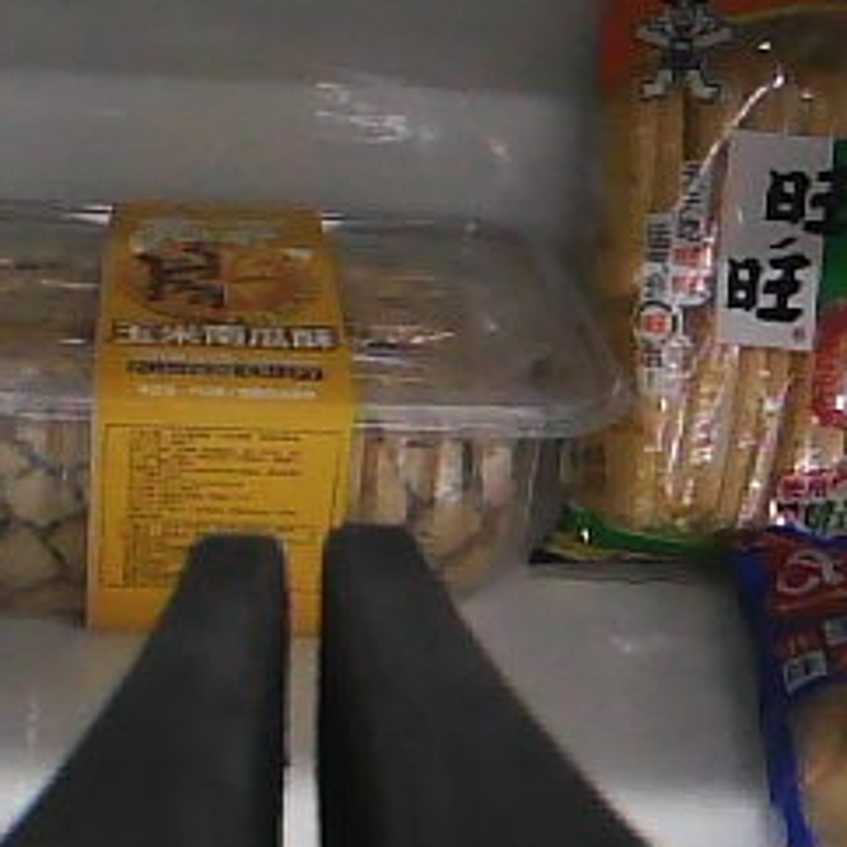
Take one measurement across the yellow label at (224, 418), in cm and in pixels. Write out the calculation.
True span: about 7.1 cm
Edges: (96, 414), (355, 424)
Span in the image = sqrt((355 - 96)^2 + (424 - 414)^2) = 259 px
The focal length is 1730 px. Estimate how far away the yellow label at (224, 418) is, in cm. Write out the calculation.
Depth = focal length * true span / span in the image = 1730 * 7.1 / 259 = 47.4 cm
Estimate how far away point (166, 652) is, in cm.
9.7
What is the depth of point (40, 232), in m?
0.577
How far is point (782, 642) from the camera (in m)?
0.495
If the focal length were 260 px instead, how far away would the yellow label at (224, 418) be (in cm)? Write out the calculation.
Depth = focal length * true span / span in the image = 260 * 7.1 / 259 = 7.1 cm
